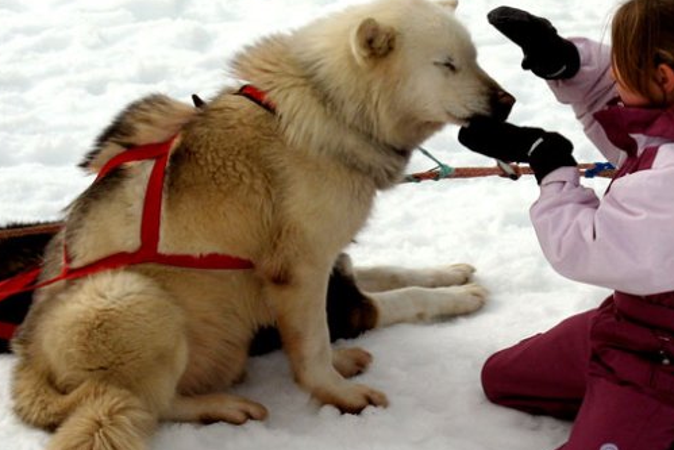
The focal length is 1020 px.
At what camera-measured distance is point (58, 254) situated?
3247 mm

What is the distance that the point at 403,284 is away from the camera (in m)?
3.89

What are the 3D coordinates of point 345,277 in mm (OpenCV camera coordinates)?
(27, 184, 3589)

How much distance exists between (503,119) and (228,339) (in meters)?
1.09

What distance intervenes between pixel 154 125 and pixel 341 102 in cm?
61

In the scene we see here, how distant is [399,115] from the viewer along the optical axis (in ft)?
10.2

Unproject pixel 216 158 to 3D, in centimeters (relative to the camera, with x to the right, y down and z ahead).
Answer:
(-37, -20, 310)

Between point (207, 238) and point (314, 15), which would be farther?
point (314, 15)

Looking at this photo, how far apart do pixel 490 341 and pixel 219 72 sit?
2603mm

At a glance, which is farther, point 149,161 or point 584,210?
point 149,161

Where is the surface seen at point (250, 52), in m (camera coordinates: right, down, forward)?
(-0.28, -0.57, 3.31)

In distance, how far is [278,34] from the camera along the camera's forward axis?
3.41m

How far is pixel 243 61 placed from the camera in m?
3.28

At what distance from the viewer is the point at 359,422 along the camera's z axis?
315cm

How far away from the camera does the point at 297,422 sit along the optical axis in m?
3.18

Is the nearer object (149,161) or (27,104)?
(149,161)

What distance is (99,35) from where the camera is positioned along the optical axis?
5.92 metres

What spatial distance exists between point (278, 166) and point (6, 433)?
1.14 meters

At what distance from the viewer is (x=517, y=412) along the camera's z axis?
3.21 m

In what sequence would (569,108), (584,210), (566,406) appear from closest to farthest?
(584,210) → (566,406) → (569,108)

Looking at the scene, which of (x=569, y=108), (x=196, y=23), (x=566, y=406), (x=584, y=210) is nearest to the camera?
(x=584, y=210)

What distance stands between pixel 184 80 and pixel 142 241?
255cm

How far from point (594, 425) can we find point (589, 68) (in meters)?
1.09
